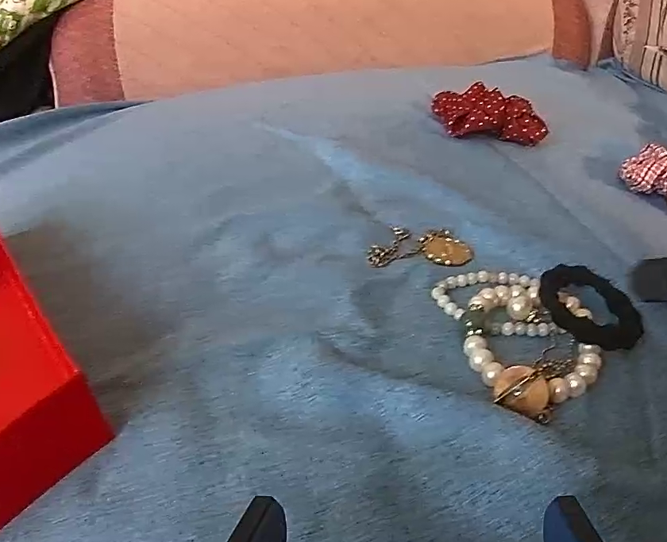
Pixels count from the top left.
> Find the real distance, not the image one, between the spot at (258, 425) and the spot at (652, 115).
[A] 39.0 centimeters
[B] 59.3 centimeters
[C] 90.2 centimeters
[B] 59.3 centimeters
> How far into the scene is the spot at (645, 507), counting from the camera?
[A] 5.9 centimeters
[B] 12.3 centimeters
[B] 12.3 centimeters
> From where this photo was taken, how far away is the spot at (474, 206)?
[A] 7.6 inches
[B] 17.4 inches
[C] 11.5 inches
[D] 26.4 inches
[C] 11.5 inches
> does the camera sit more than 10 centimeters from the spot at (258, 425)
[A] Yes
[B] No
[A] Yes
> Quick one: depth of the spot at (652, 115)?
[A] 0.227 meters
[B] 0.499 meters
[B] 0.499 meters
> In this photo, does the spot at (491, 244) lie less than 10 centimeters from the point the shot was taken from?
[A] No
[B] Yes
[A] No
